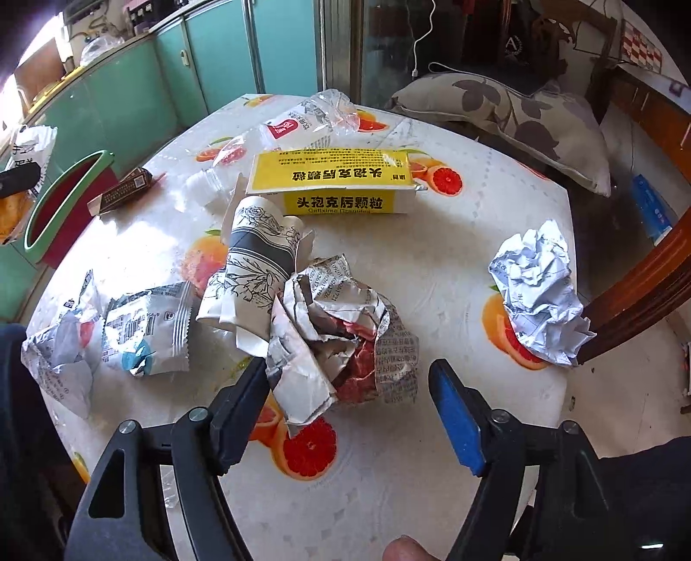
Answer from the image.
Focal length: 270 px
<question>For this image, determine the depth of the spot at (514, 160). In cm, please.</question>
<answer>~26.0cm</answer>
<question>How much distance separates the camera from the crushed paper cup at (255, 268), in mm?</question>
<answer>~128mm</answer>
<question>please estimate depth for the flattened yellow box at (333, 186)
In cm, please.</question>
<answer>~15.8cm</answer>
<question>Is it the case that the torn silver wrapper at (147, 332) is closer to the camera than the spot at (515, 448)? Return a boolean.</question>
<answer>false</answer>
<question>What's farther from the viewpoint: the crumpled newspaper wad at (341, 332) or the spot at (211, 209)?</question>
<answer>the spot at (211, 209)</answer>
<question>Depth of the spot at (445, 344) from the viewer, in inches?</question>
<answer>~6.3in</answer>
